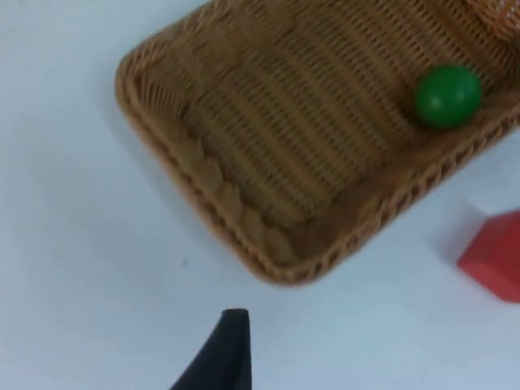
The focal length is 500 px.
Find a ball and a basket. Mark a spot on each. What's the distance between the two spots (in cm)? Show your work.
Ball: pixel (448, 95), depth ~ 35.1 cm
Basket: pixel (271, 105), depth ~ 37.5 cm
Offset across the image ~ 12.3 cm
Depth offset = 37.5 - 35.1 = 2.4 cm
Distance = sqrt(offset across the image**2 + depth offset**2) = sqrt(12.3**2 + 2.4**2) = 12.5 cm
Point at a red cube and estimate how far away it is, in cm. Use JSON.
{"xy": [490, 259], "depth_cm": 32.6}
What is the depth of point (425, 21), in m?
0.388
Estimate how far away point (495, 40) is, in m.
0.387
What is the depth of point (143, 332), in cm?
36.1
